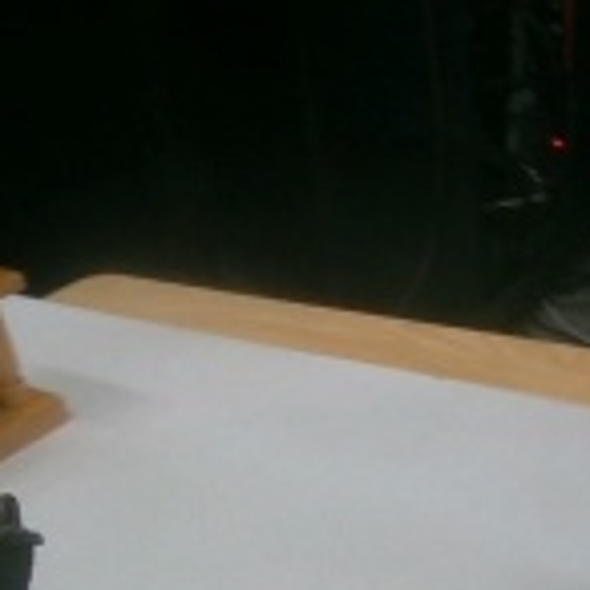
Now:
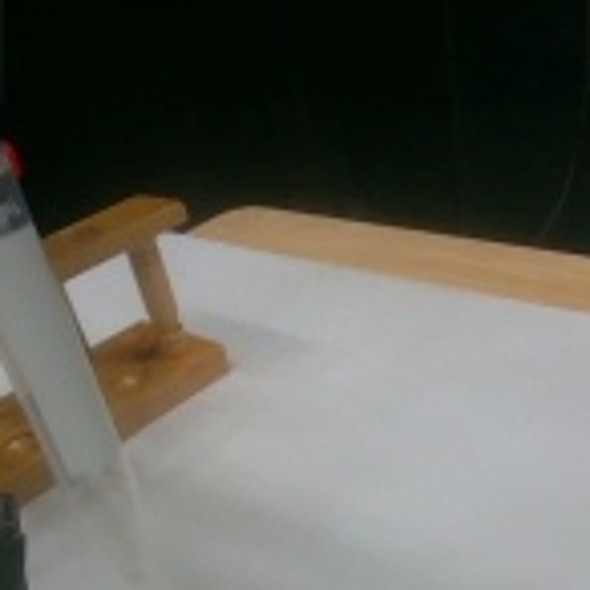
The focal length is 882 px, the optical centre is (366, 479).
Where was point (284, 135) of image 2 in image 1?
[161, 204]
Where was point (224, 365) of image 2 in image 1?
[63, 415]
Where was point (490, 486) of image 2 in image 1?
[279, 509]
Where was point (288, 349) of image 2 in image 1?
[124, 400]
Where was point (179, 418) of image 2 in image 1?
[20, 460]
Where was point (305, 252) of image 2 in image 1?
[152, 315]
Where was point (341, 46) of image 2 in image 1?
[214, 123]
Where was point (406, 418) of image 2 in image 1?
[217, 455]
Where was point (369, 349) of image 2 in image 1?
[194, 399]
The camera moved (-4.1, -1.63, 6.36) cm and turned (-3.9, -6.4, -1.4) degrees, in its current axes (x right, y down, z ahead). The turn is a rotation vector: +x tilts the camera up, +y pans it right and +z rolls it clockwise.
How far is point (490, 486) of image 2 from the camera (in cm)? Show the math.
Same point in image 1: (279, 509)
Lens distortion: small
Corrected for the turn = (279, 509) rotated by (3.9, 6.4, 1.4) degrees = (378, 448)
Parallax in x = 378 - 490 = -112 px
Pixels from centre = 378 - 366 = 12 px
Depth = (focal length * move right - pixels from centre * move ahead) / parallax = (882 * (-4.1) - 12 * 6.36) / (-112) = (-3616.2 - 76.32) / (-112) = -3692.52 / (-112) = 33.0 cm
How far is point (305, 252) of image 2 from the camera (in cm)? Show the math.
Same point in image 1: (152, 315)
Lens distortion: small
Corrected for the turn = (152, 315) rotated by (3.9, 6.4, 1.4) degrees = (256, 252)
Parallax in x = 256 - 305 = -49 px
Pixels from centre = 256 - 366 = -110 px
Depth = (focal length * move right - pixels from centre * move ahead) / parallax = (882 * (-4.1) - (-110) * 6.36) / (-49) = (-3616.2 - (-699.6)) / (-49) = -2916.6 / (-49) = 59.5 cm
